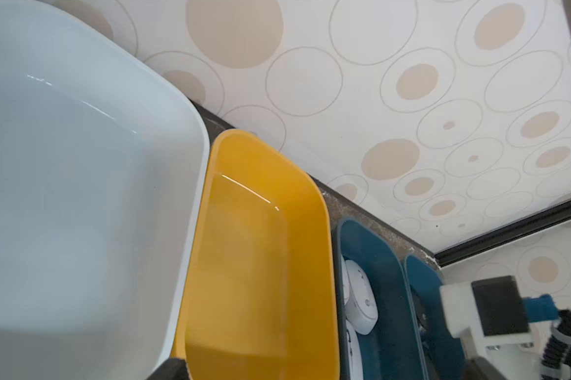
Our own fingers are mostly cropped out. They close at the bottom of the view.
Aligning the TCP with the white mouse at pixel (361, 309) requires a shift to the right.
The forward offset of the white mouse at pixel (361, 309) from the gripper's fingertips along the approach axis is 0.259 m.
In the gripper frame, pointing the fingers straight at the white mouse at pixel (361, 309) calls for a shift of 0.051 m right and 0.240 m down.
